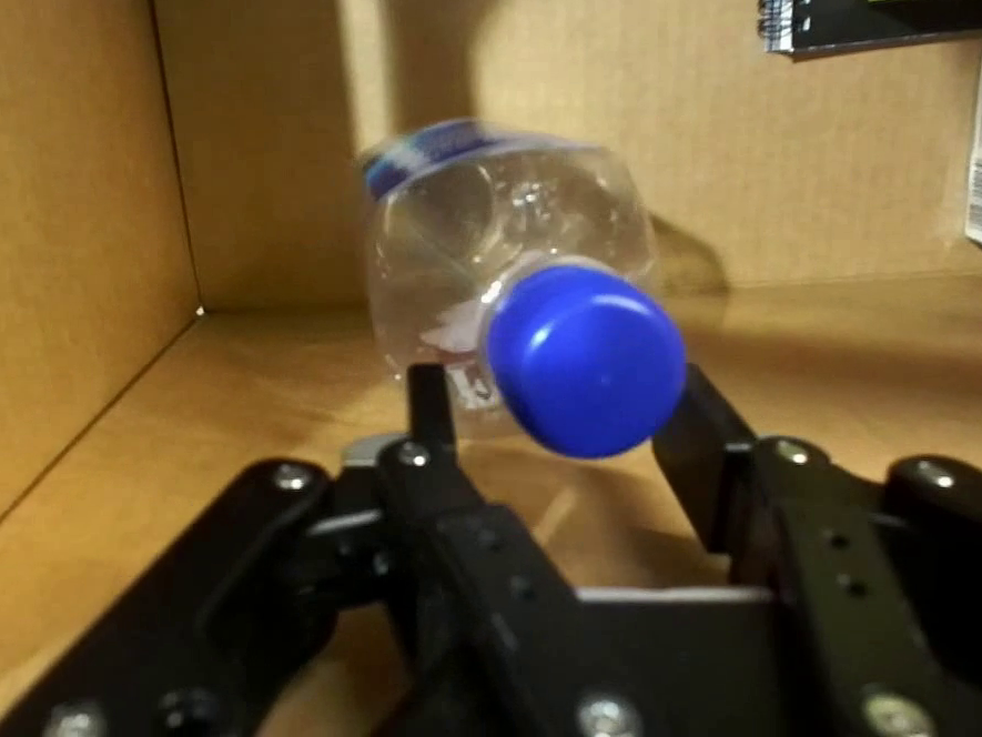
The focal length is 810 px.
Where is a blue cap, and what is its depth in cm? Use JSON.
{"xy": [589, 360], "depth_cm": 13.8}
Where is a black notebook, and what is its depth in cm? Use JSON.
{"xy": [840, 22], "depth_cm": 26.8}
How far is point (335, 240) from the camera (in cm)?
31.0
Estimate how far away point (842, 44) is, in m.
0.272
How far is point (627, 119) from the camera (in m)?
0.291
